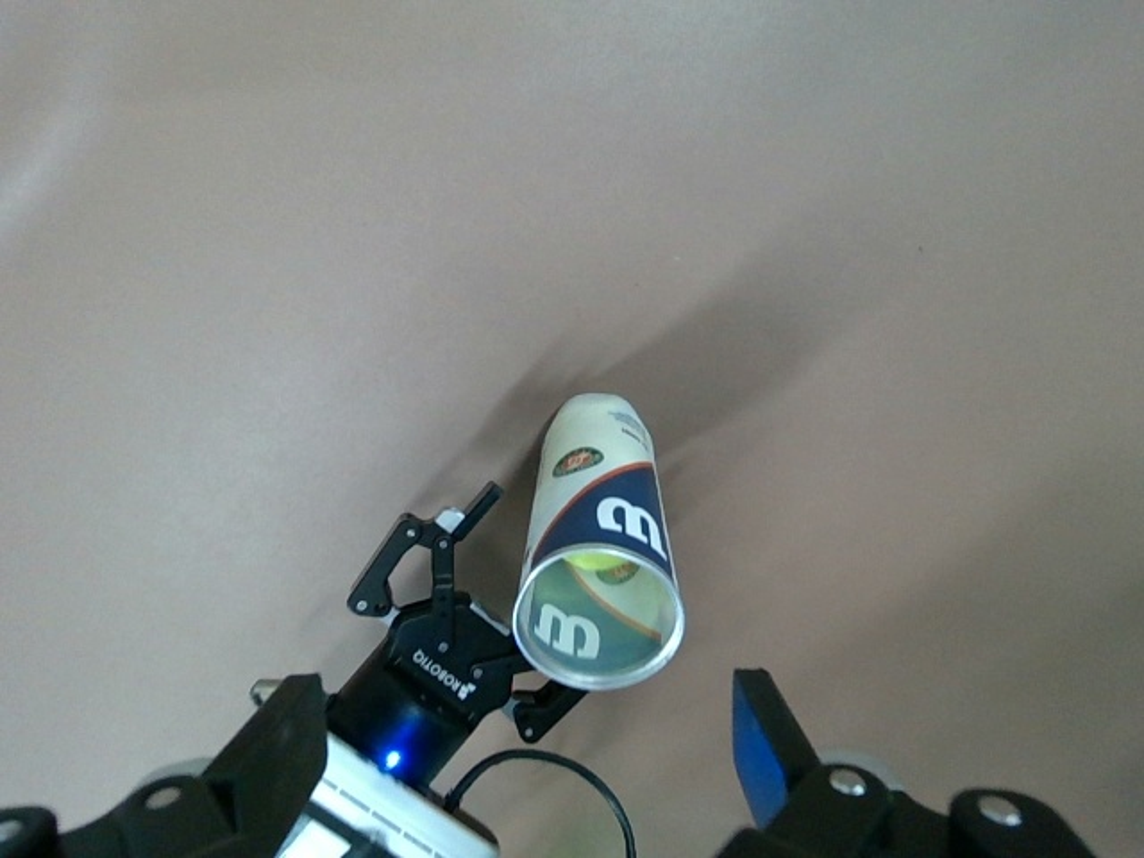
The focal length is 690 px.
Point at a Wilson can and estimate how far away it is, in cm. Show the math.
Position in the image: (597, 612)
Edges: (528, 541), (667, 541)
Apparent size = 667 − 528 = 139 px
Physical size ≈ 6.1 cm
Depth = focal length × physical size ÷ apparent size = 690 × 6.1 ÷ 139 = 30.3 cm
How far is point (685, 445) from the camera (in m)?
0.49
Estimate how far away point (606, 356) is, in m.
0.46
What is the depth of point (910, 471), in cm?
49.3
